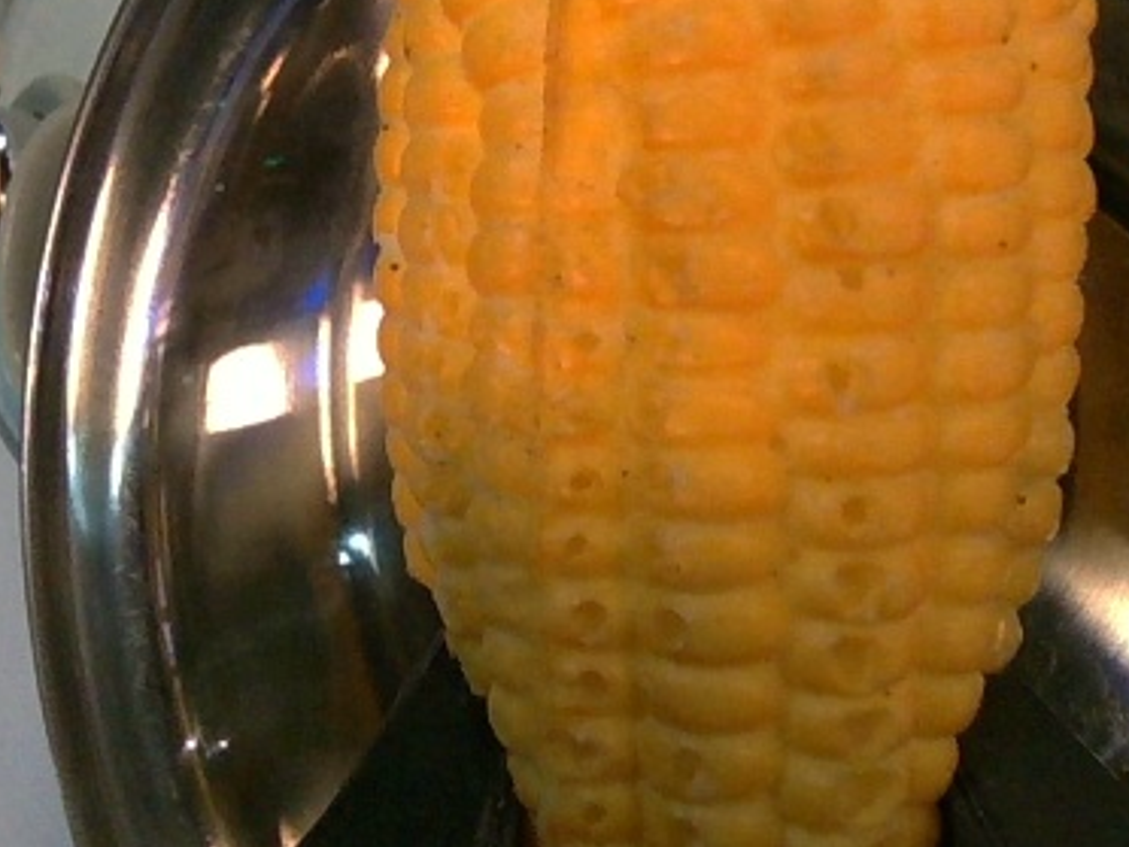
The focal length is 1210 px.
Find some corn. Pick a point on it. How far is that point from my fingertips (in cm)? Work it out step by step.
Where the fingertips would meet: at (690, 556), depth ~ 10.0 cm
Corn: at (732, 150), depth ~ 6.3 cm
Ahead = object depth - fingertip depth = 6.3 - 10.0 = -3.7 cm
Right of the fingertips ~ -0.1 cm
Down from the fingertips ~ -2.9 cm
Distance = sqrt(ahead**2 + right**2 + down**2) = sqrt((-3.7)**2 + (-0.1)**2 + (-2.9)**2) = 4.7 cm
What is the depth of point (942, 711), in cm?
6.9
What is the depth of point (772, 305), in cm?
6.3
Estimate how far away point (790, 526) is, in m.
0.065
